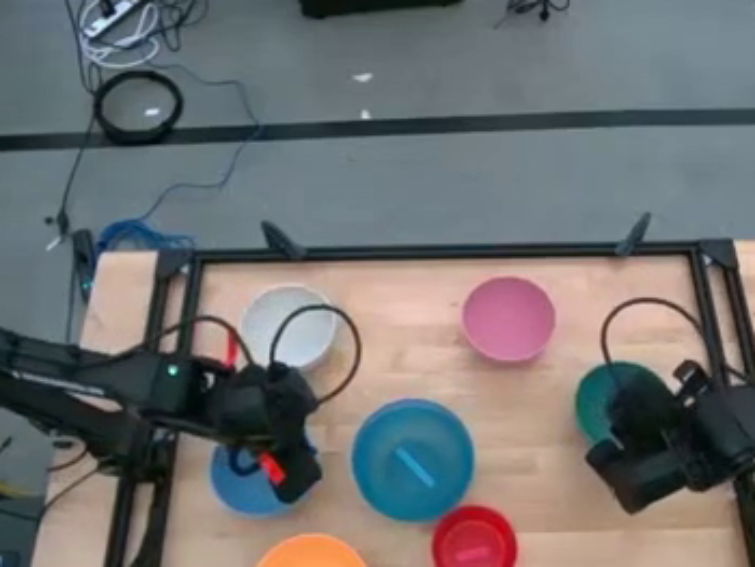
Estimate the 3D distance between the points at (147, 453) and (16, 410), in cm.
17.7
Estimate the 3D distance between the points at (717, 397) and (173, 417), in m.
0.550
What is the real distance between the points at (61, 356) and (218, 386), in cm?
15.4
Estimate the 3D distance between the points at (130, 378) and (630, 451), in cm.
57.8
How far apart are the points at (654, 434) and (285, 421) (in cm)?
41.9
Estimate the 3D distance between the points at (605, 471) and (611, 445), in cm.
3.3
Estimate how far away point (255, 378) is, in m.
0.876
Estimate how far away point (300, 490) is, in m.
0.815
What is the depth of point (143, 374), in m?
0.696
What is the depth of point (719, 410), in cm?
68.6
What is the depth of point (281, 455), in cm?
83.1
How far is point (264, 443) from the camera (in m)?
0.820
